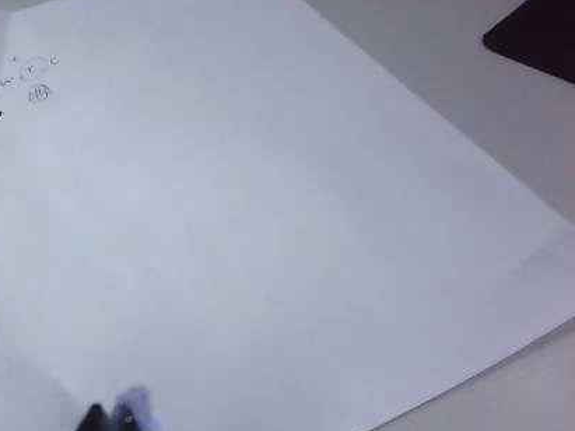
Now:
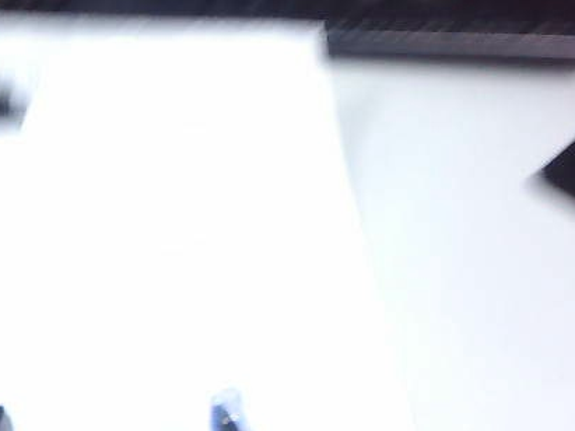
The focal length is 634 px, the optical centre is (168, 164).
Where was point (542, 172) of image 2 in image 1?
[487, 36]
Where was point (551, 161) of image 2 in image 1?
[497, 25]
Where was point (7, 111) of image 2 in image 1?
moved
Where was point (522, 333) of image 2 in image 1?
[476, 185]
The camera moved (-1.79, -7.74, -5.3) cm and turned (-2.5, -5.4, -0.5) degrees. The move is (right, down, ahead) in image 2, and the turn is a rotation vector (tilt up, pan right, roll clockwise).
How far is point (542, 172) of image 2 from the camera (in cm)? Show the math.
Same point in image 1: (487, 36)
Lens distortion: small
With the camera's turn undone = (487, 36) rotated by (2.5, 5.4, 0.5) degrees = (571, 2)
Shift in y = 2 - 172 = -170 px
Pixels from centre = 2 - 164 = -162 px
Depth = (focal length * move down - pixels from centre * move ahead) / shift = (634 * (-7.74) - (-162) * (-5.3)) / (-170) = (-4907.16 - 858.6) / (-170) = -5765.76 / (-170) = 33.9 cm
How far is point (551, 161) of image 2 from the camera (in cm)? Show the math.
Same point in image 1: (497, 25)
Lens distortion: small
With the camera's turn undone = (497, 25) rotated by (2.5, 5.4, 0.5) degrees = (583, -10)
Shift in y = -10 - 161 = -171 px
Pixels from centre = -10 - 164 = -174 px
Depth = (focal length * move down - pixels from centre * move ahead) / shift = (634 * (-7.74) - (-174) * (-5.3)) / (-171) = (-4907.16 - 922.2) / (-171) = -5829.36 / (-171) = 34.1 cm
